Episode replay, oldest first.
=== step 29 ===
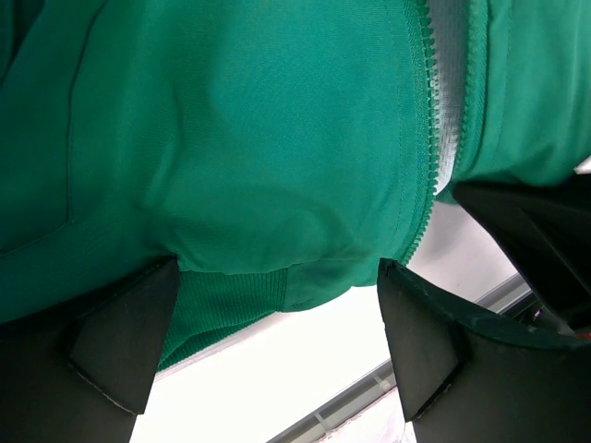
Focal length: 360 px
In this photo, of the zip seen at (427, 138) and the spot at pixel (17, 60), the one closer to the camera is the spot at pixel (17, 60).
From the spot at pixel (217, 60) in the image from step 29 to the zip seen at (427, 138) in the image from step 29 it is 8.1 cm.
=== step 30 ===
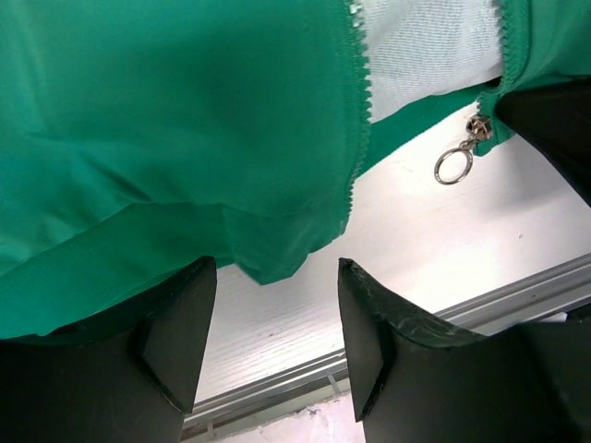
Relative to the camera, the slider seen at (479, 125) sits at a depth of 18.1 cm.
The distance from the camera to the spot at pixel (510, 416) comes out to 3.9 cm.
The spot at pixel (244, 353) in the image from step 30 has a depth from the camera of 22.0 cm.
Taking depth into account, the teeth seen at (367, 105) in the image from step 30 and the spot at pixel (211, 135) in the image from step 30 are 5.6 cm apart.
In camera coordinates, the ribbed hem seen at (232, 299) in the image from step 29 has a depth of 15.4 cm.
